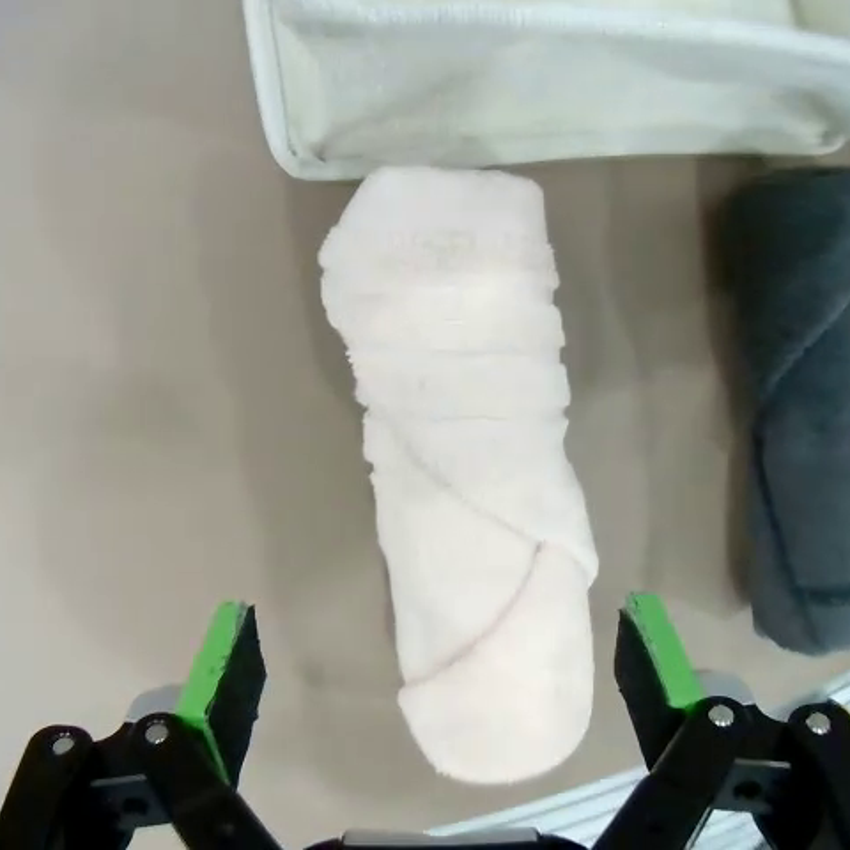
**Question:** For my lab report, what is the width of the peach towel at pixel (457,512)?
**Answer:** 2.4 inches.

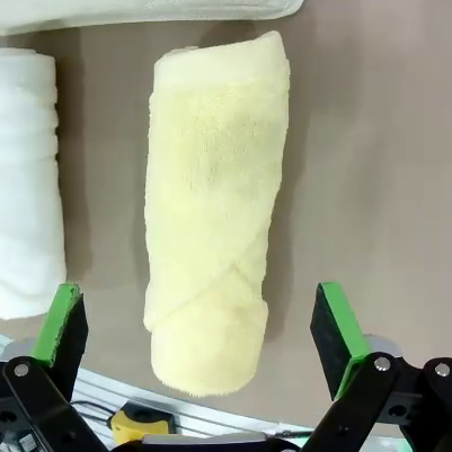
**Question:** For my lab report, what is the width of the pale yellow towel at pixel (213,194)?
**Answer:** 2.9 inches.

